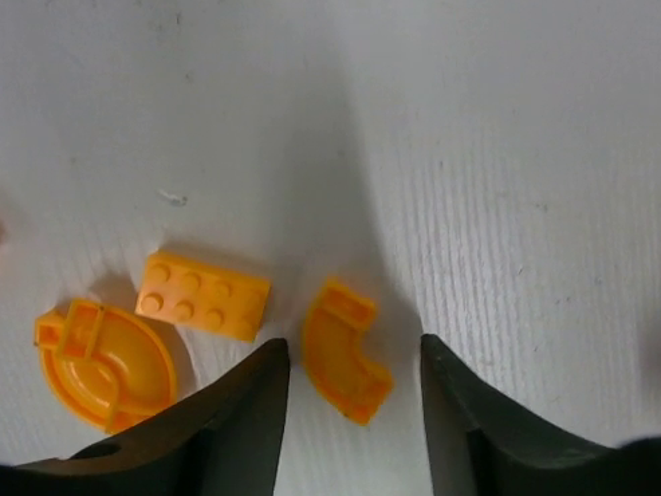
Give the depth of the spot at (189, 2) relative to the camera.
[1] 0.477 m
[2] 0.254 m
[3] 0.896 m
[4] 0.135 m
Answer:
[4]
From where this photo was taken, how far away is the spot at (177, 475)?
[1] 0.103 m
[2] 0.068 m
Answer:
[2]
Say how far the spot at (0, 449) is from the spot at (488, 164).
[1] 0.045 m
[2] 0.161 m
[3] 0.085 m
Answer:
[2]
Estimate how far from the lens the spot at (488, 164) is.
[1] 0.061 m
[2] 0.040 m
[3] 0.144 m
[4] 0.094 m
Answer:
[3]
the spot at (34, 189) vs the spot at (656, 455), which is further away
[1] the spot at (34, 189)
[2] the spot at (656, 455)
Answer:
[1]
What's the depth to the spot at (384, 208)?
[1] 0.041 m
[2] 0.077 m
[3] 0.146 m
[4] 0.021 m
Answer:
[3]
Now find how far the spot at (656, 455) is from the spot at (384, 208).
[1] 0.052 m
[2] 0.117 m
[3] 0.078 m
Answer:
[2]
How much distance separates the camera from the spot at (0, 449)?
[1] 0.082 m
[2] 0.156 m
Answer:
[2]
